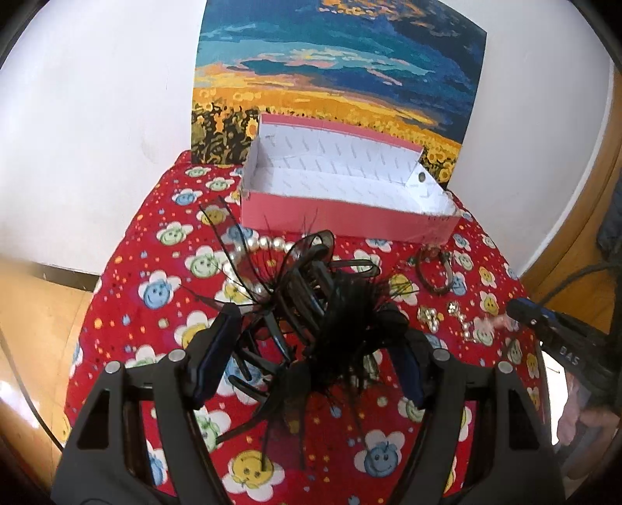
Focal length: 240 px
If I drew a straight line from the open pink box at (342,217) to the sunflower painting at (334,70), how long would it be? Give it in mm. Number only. 236
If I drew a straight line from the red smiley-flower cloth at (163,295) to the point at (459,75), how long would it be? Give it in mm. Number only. 538
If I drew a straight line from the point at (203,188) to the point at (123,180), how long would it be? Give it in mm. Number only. 286
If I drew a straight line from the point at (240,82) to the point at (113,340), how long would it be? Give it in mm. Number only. 354
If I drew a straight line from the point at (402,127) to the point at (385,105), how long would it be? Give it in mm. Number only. 51
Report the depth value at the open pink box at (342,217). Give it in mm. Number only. 246
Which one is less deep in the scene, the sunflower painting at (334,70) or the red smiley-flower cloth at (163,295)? red smiley-flower cloth
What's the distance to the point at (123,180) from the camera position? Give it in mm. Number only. 391
